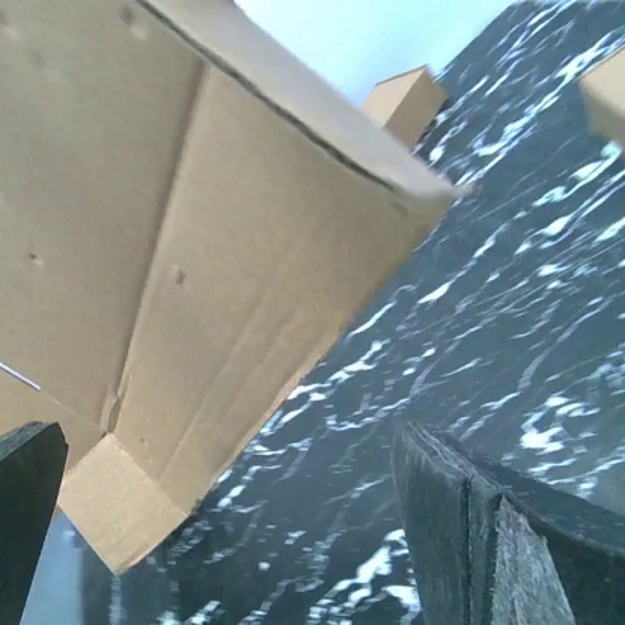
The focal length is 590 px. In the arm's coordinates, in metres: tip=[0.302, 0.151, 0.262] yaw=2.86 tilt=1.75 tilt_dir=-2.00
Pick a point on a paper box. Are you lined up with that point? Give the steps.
Paper box: pixel (76, 198)
Where the gripper would land if lowered vertically: below the image
Error right in the image ≈ 0.006 m
Error up in the image ≈ 0.025 m
Image right, in the arm's axes = (cos(yaw), sin(yaw)) = (cos(2.86), sin(2.86)) = (-0.961, 0.278)
Image up, in the arm's axes = (-sin(yaw), cos(yaw)) = (-0.278, -0.961)
Move = error right · image right + error up · image up = 0.006 · (-0.961, 0.278) + 0.025 · (-0.278, -0.961) = (-0.013, -0.022) m
New position = tip + move = (0.302, 0.151) + (-0.013, -0.022) = (0.289, 0.129) m
Distance to move = √((-0.013)² + (-0.022)²) = 0.026 m
Lined up (within 0.02 m)? 0.026 ≥ 0.02, so no
